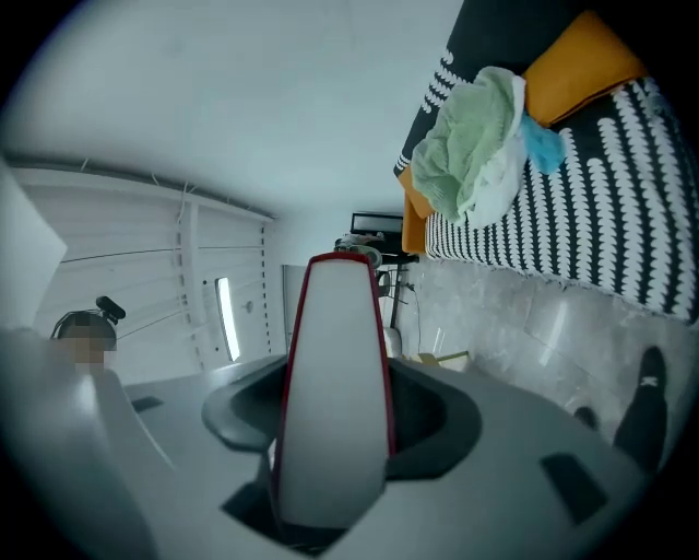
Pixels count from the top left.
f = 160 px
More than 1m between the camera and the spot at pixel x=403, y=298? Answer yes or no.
yes
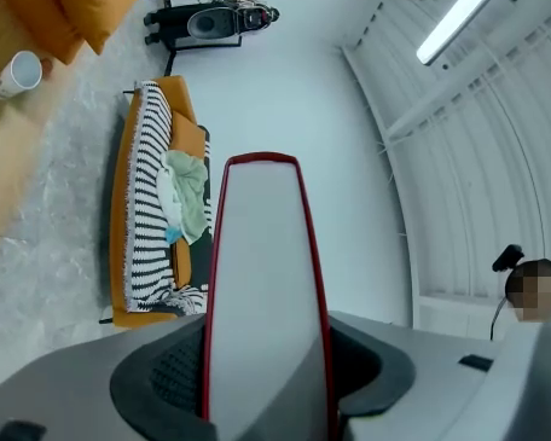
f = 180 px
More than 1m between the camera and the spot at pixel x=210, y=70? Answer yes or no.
yes
